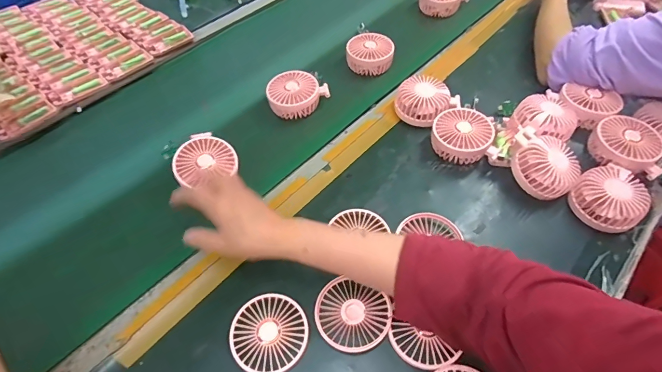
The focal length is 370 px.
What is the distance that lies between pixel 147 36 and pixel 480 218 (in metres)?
0.733

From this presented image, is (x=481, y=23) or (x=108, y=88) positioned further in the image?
(x=481, y=23)

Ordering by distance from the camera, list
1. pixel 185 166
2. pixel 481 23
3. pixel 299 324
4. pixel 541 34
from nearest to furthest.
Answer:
pixel 299 324
pixel 185 166
pixel 541 34
pixel 481 23

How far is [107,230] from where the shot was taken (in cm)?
55.5

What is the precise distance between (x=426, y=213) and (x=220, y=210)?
0.269m

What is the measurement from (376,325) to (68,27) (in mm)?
880

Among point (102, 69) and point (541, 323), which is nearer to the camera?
point (541, 323)

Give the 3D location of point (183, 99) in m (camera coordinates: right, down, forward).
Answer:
(-0.292, -0.170, 0.738)

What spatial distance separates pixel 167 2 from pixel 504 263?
2.998 ft

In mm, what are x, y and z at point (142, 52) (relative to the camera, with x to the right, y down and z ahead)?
(-375, -266, 742)

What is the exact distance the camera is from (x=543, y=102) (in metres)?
0.568

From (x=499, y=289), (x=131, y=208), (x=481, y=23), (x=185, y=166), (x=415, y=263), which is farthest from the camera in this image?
(x=481, y=23)

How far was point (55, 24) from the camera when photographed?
2.670ft

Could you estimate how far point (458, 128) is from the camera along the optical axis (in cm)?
54.8

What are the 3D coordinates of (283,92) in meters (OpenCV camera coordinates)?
(-0.080, -0.156, 0.624)

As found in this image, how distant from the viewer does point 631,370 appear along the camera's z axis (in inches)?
8.33

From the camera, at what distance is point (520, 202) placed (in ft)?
1.765

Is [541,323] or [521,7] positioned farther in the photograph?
[521,7]

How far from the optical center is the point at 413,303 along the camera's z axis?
36.9 centimetres

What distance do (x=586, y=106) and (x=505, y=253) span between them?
0.360 meters

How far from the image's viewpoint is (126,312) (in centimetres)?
44.7

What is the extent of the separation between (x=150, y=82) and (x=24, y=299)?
1.420ft

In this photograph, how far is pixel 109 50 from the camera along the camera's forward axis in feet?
2.455
